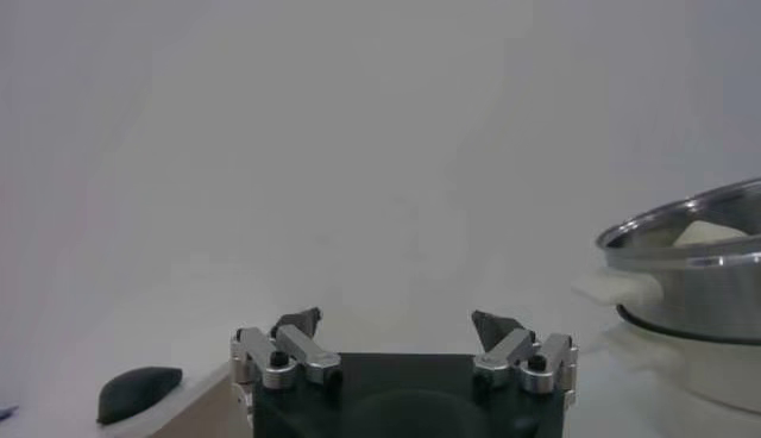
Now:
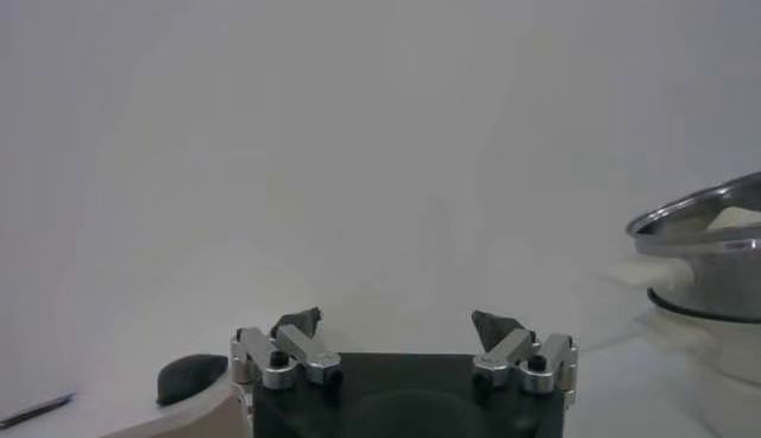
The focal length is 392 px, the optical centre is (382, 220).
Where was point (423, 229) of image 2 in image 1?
[395, 236]
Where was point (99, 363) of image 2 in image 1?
[44, 374]
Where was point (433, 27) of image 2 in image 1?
[408, 31]
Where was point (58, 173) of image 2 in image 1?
[4, 168]
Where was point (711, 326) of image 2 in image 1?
[679, 344]
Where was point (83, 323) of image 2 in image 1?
[28, 331]
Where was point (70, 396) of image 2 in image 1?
[12, 410]
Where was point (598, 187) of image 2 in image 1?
[571, 198]
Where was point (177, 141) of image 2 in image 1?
[138, 138]
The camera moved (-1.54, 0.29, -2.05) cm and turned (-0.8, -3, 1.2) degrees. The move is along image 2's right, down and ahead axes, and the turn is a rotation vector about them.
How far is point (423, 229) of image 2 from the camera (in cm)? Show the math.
Match in image 1: (395, 236)
Lens distortion: small
Without the rotation = (395, 236) rotated by (0.8, 3, -1.2) degrees = (416, 230)
Shift in x = 416 − 423 = -7 px, too small to triangulate
Estimated depth ≈ 67.1 cm
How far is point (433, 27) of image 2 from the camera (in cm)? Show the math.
Match in image 1: (408, 31)
Lens distortion: small
Without the rotation = (408, 31) rotated by (0.8, 3, -1.2) degrees = (425, 23)
Shift in x = 425 − 433 = -8 px, too small to triangulate
Estimated depth ≈ 62.5 cm
